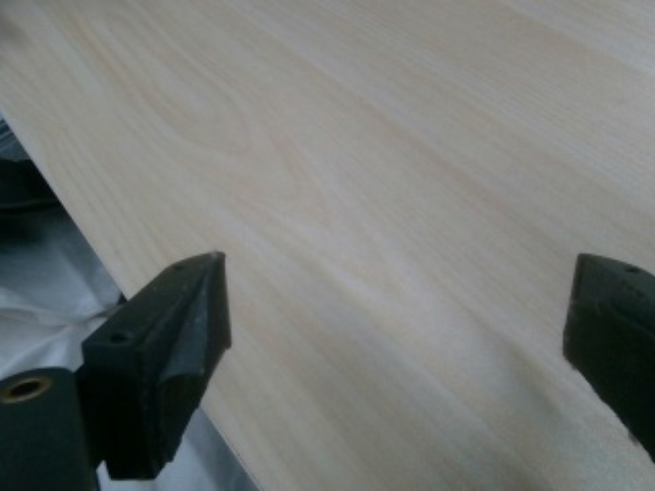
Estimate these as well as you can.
farther one between the surface at (324, 60) and the surface at (355, 363) ... surface at (324, 60)
sensor-to-surface at (258, 453) distance (metres) ... 0.121
the surface at (211, 293) to the surface at (215, 242) straight line (metres) ... 0.069
the surface at (211, 293) observed depth (metres) ... 0.088
extra depth of the surface at (215, 242) over the surface at (117, 365) (metres) ... 0.091
